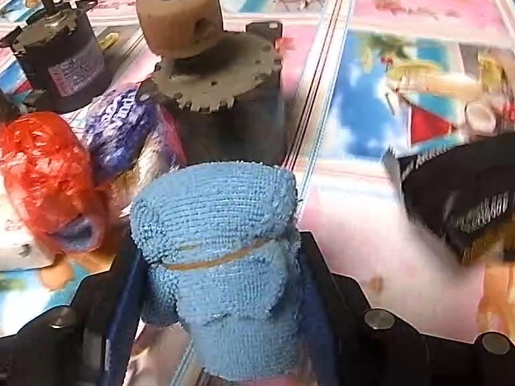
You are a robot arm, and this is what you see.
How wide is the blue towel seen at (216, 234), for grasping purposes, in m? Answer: Around 0.039 m, I'd say.
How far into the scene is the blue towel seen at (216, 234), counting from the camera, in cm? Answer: Close to 9.6 cm.
